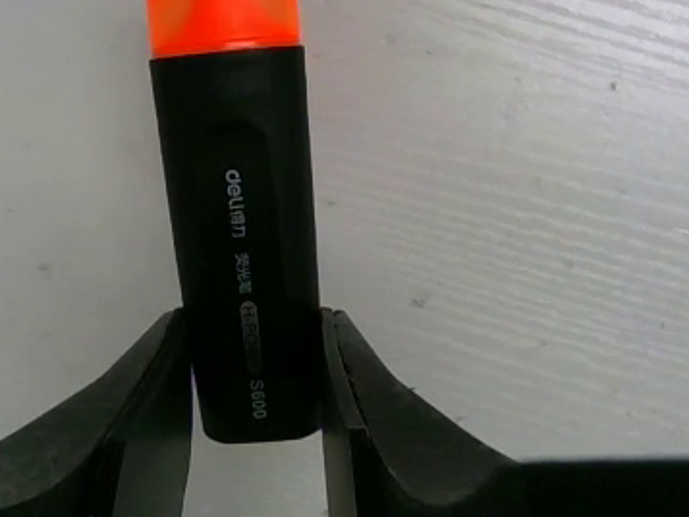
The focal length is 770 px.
(1) Could you work out the distance between the orange-ended marker at (232, 149) and point (354, 516) (cm)? Answer in JSON.
Solution: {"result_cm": 7.5}
(2) Could you work out the distance between point (468, 323) and point (620, 22) (cm)? Answer in JSON.
Solution: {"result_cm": 8.3}
(3) Could you work out the distance between point (568, 404) and point (165, 101) (cm)? Answer in JSON.
Solution: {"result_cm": 13.1}
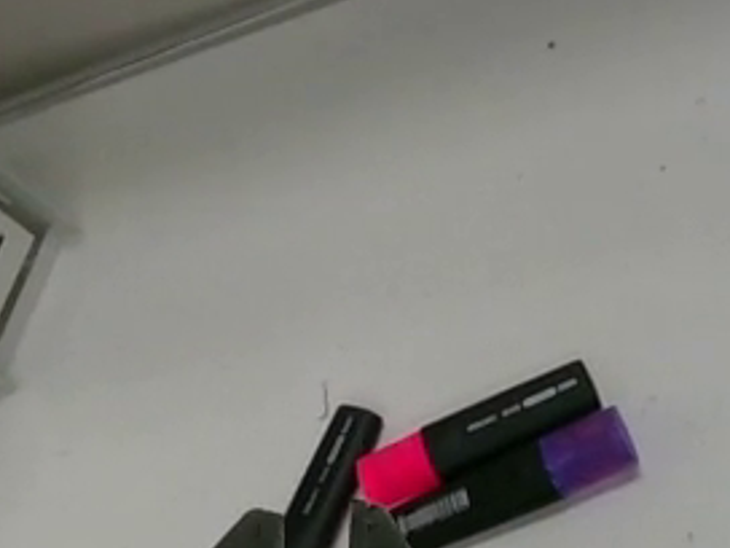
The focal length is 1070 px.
(4) Could you work out the distance between point (285, 130) and the markers at (468, 436) (cm)? Answer in JSON.
Solution: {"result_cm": 24.8}
(5) Could you work out the distance between point (575, 84) and point (315, 157) (cm)? Answer in JSON.
Solution: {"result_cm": 14.7}
(6) Could you work out the distance between point (248, 47) and point (293, 143) (cm)? Answer in JSON.
Solution: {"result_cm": 10.1}
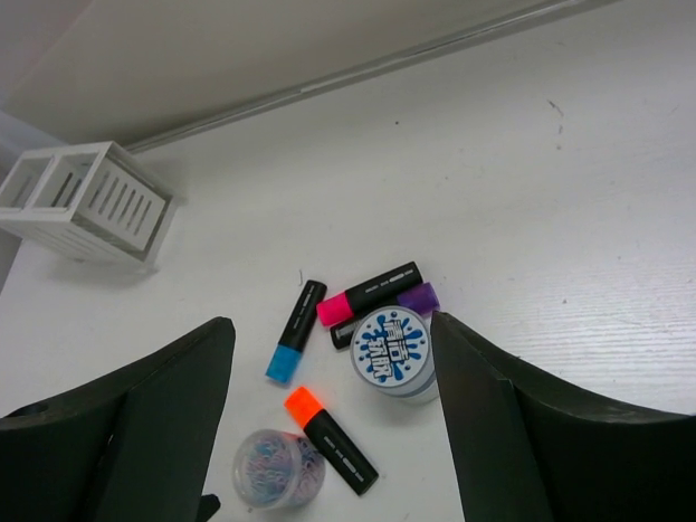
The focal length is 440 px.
(7) Could you work out the distance between the purple-ended marker at (418, 299) and the blue splash label at (392, 349) (cm)? Answer in JSON.
Solution: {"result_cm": 7.8}
(8) Could you work out the distance between the pink-ended marker at (368, 293) and point (622, 174) (cm)? Answer in JSON.
Solution: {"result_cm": 24.5}
(9) Could you work out the distance between point (162, 361) and point (372, 44) (cm)? Answer in JSON.
Solution: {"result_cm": 56.0}
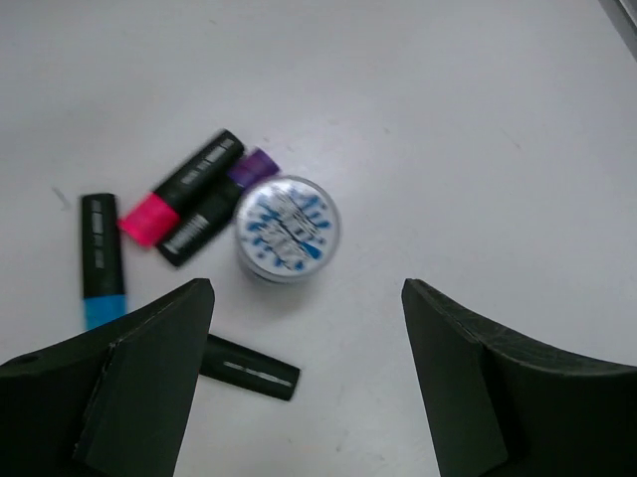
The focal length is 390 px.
(10) Could you work out the distance between the blue-ended marker at (101, 260) and the pink-ended marker at (182, 190) (cm)? Answer in JSON.
Solution: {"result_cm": 7.2}
(11) Could you work out the distance between the round cylinder at (287, 227) and point (259, 174) (cm)? Answer in JSON.
Solution: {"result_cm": 7.4}
(12) Could you work out the distance between point (45, 164) and the white bench at (458, 120) (cm)? Answer in JSON.
Solution: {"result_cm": 33.1}
